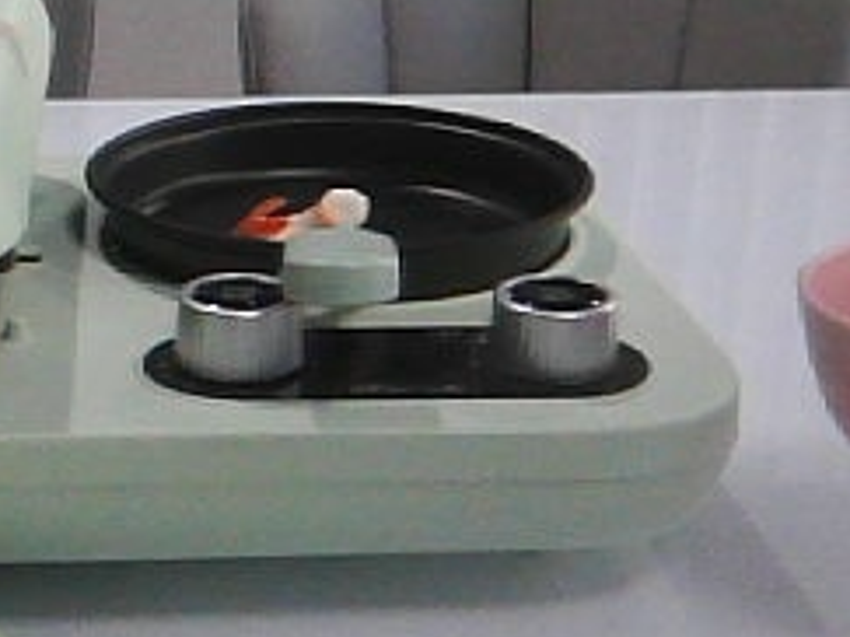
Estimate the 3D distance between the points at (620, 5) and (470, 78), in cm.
13.2
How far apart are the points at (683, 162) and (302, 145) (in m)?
0.304
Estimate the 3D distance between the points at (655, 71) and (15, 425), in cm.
107.9
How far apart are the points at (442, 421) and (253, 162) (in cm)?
23.4
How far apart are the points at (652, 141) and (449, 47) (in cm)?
52.3
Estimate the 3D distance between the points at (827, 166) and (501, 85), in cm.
57.8
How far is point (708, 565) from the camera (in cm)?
48.9
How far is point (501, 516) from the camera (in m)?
0.432
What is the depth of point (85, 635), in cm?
45.7
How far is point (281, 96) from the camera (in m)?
1.336
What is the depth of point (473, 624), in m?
0.458
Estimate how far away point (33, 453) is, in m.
0.425
